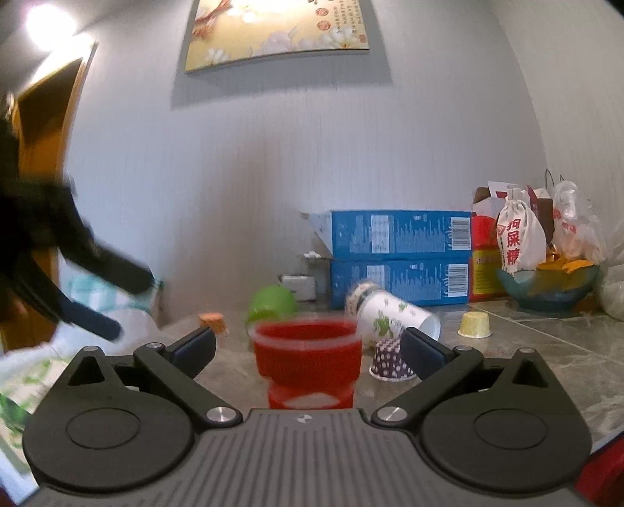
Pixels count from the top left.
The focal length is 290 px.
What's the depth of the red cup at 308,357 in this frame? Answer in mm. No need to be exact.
About 145 mm.

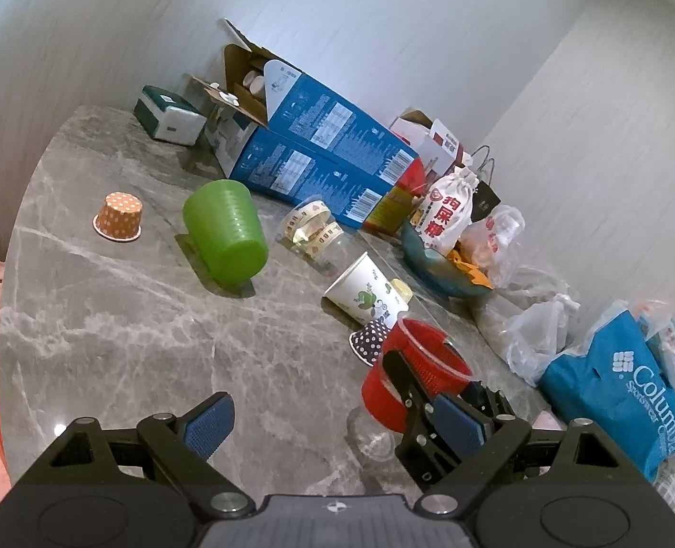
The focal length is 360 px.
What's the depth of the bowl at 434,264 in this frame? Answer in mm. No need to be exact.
About 669 mm.

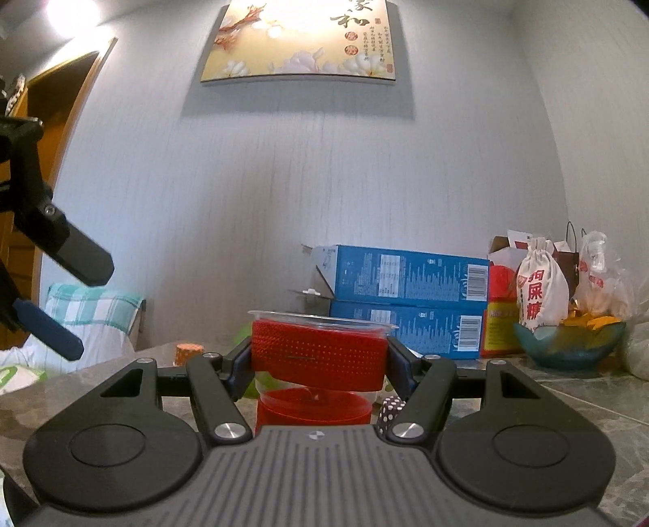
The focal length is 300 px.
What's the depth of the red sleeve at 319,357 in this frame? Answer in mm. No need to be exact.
About 119 mm.

